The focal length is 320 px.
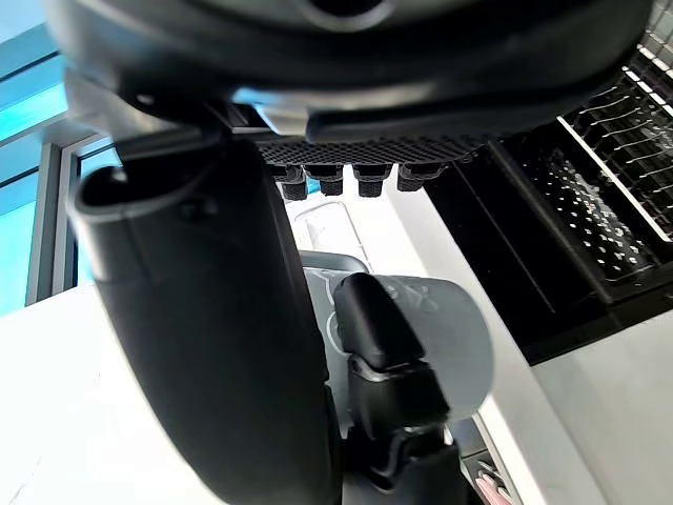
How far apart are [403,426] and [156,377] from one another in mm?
81

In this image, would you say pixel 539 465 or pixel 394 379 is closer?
pixel 394 379

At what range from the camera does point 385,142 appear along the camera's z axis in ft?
0.242

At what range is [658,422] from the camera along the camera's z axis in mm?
239

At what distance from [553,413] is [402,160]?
9.72 inches

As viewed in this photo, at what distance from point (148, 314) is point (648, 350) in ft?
1.199

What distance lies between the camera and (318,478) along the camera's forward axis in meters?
0.080

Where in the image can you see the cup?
[468, 342]

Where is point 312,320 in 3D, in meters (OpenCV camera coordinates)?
(-0.007, 0.015, 0.077)

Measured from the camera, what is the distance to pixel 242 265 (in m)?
0.062

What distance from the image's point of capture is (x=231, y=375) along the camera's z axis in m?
0.063

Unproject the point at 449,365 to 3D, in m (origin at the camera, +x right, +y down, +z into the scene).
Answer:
(0.046, 0.046, 0.135)

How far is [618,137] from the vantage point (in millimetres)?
392

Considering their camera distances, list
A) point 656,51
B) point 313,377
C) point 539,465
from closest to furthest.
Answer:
1. point 313,377
2. point 539,465
3. point 656,51

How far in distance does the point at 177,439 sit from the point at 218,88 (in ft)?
0.221

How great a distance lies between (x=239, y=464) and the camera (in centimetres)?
7.2

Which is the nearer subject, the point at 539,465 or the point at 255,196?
the point at 255,196

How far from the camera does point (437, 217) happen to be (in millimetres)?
316
